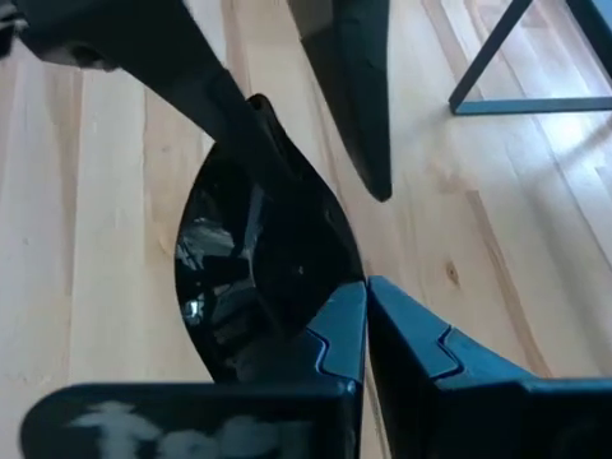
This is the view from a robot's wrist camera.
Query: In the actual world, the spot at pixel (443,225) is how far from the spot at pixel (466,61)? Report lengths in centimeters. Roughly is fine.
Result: around 19 cm
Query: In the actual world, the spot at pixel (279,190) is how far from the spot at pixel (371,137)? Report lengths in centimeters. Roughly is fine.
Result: around 3 cm
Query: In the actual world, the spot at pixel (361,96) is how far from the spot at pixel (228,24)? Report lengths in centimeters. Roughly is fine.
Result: around 33 cm
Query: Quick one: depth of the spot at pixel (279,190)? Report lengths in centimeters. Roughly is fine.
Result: around 12 cm
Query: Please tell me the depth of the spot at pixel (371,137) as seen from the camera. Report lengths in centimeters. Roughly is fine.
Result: around 11 cm
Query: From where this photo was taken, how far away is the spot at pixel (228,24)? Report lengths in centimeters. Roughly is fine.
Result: around 38 cm
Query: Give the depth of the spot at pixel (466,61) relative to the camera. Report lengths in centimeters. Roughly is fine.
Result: around 41 cm
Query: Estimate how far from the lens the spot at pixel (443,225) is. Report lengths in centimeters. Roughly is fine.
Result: around 32 cm
